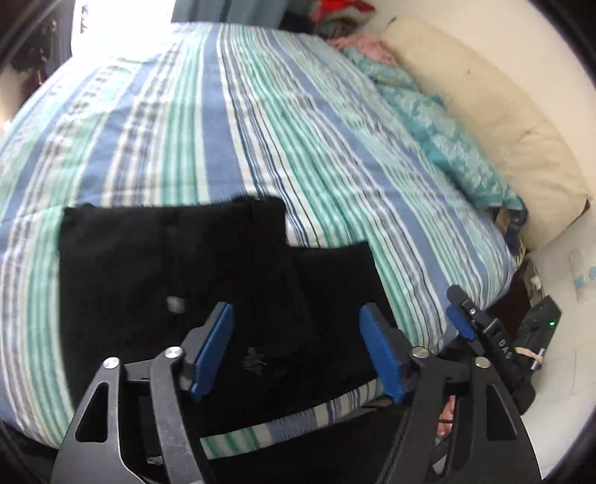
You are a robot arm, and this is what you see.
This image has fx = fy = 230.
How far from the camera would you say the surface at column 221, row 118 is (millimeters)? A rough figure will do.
384 mm
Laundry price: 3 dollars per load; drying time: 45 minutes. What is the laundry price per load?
The laundry price is 3 dollars per load.
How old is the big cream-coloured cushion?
The photo can't show how old the cushion is.
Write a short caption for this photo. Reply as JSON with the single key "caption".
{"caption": "A gripper with blue pads in front of black clothing on a striped bed"}
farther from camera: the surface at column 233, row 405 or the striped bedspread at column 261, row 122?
the striped bedspread at column 261, row 122
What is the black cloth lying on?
A striped bedspread
